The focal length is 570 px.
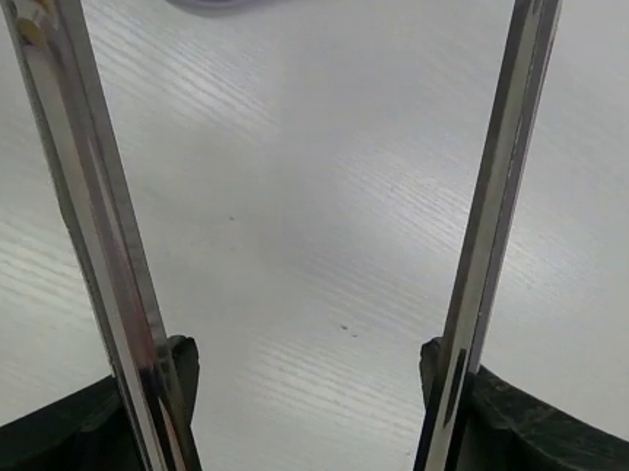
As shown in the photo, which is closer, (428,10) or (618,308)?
(428,10)

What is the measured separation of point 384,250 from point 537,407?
7.96 inches

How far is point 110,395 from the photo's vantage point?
0.099m

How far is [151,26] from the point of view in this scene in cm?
25.4

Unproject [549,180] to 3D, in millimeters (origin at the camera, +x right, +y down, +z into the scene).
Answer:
(125, -29, 301)

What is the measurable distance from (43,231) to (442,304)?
19.9 cm

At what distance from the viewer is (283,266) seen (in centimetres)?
28.3

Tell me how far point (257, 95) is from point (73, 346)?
0.146m

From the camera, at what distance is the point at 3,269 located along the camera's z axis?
10.19 inches

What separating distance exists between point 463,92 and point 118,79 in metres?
0.161

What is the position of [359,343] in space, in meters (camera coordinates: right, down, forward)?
(0.024, 0.057, 0.297)

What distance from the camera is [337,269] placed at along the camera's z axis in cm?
28.8

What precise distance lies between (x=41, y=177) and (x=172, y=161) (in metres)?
0.057

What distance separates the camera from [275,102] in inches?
10.59

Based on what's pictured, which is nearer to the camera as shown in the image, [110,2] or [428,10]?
[110,2]

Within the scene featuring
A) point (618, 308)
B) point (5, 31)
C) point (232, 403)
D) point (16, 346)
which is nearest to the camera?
point (5, 31)

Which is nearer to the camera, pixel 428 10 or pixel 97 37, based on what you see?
pixel 97 37

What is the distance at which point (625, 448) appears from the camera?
0.070 meters

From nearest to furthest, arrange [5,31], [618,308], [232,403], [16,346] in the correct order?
[5,31], [16,346], [232,403], [618,308]

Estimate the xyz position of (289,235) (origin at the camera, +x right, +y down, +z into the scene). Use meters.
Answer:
(-0.012, 0.000, 0.281)

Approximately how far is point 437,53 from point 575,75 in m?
0.076

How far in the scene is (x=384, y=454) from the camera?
312 mm

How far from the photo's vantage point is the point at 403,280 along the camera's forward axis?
295 millimetres
